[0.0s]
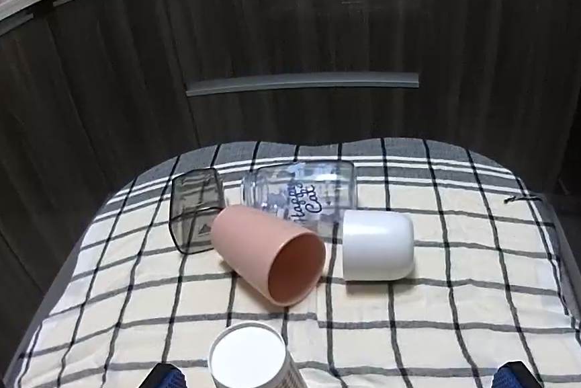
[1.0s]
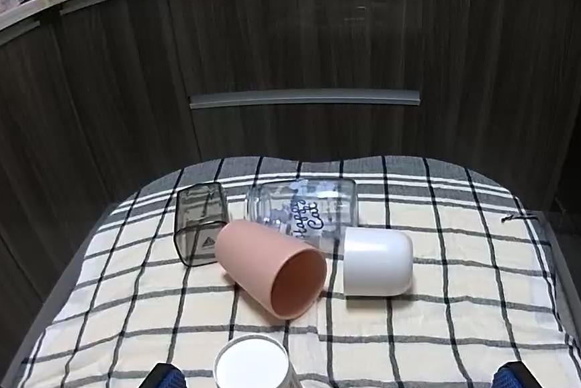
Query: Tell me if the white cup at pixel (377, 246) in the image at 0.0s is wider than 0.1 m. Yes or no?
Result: No
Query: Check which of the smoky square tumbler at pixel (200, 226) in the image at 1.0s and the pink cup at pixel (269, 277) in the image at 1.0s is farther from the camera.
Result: smoky square tumbler
